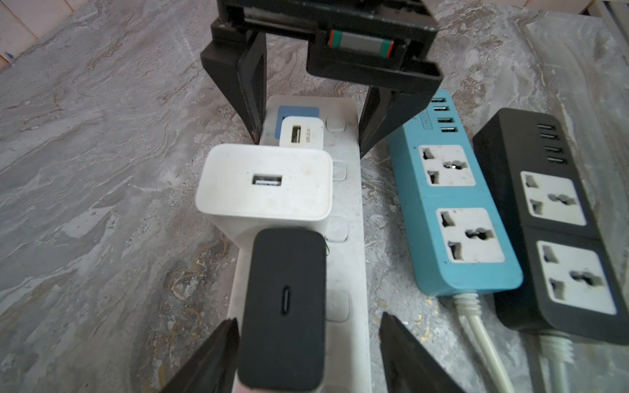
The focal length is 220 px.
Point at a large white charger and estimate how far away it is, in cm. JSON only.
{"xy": [265, 183], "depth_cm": 8.6}
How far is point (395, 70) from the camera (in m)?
0.10
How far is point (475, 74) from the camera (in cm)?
25.0
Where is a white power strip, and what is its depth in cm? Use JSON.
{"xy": [344, 272], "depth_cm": 12.7}
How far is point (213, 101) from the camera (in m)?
0.23
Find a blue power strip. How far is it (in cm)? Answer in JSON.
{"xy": [452, 204], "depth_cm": 14.7}
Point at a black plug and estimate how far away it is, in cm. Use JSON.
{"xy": [285, 306], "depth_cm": 7.2}
